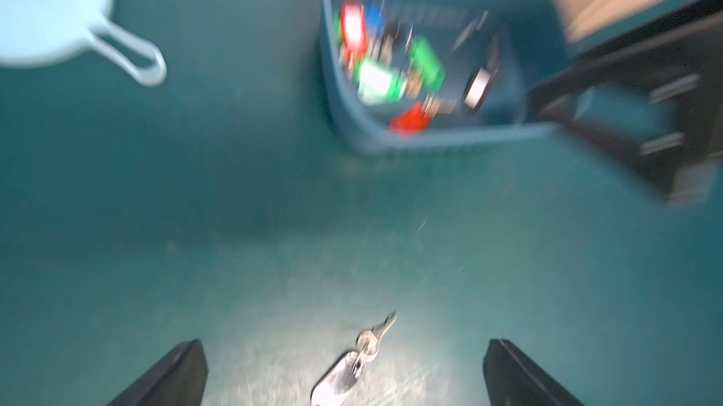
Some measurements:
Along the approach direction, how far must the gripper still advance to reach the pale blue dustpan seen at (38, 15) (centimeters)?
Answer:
Estimated 17.8 centimeters.
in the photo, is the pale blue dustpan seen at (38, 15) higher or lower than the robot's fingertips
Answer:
The pale blue dustpan seen at (38, 15) is higher in the photo.
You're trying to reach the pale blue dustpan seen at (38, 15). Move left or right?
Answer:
I'd say left.
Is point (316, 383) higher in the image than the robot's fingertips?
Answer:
No.
